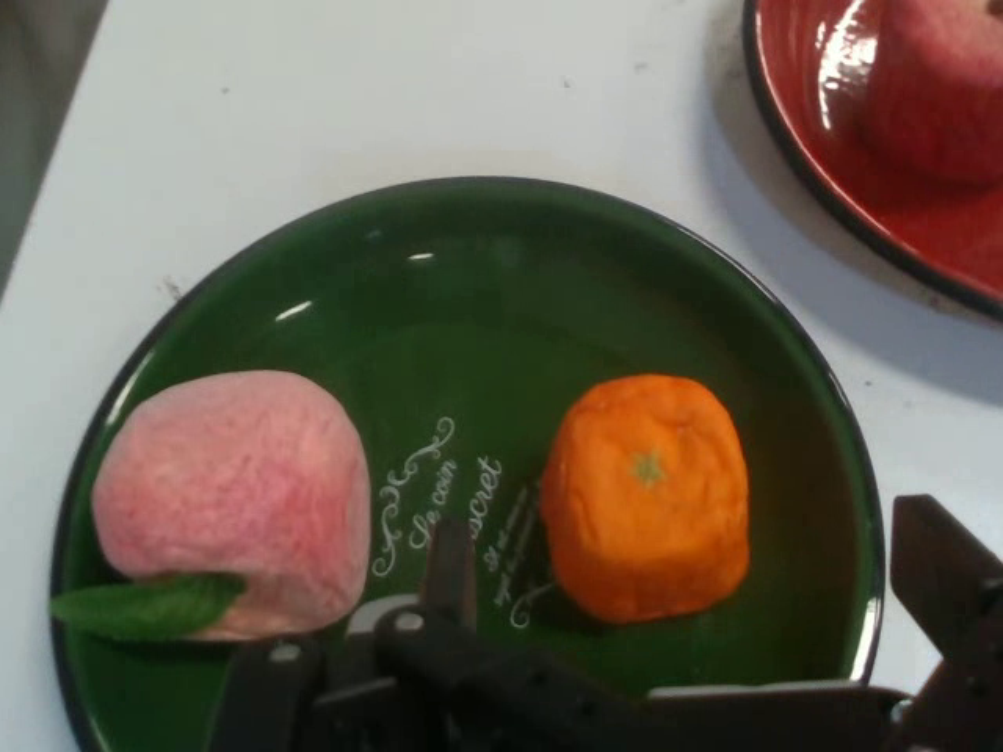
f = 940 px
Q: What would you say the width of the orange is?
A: ~5.7 cm.
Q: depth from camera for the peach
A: ~23.2 cm.
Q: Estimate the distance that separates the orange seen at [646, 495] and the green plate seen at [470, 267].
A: ~10.9 cm.
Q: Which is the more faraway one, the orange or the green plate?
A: The green plate.
